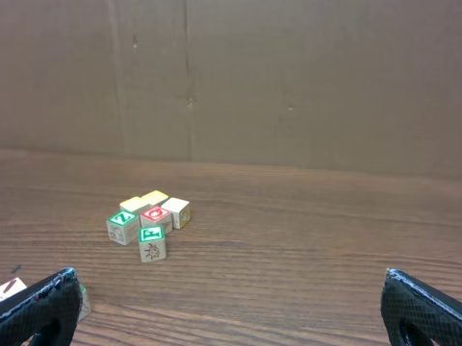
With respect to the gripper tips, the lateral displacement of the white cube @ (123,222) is fourteen centimetres left.
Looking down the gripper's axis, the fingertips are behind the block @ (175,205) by thirty-one centimetres.
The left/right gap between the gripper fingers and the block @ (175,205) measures eight centimetres left.
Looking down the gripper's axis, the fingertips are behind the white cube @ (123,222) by twenty-six centimetres.
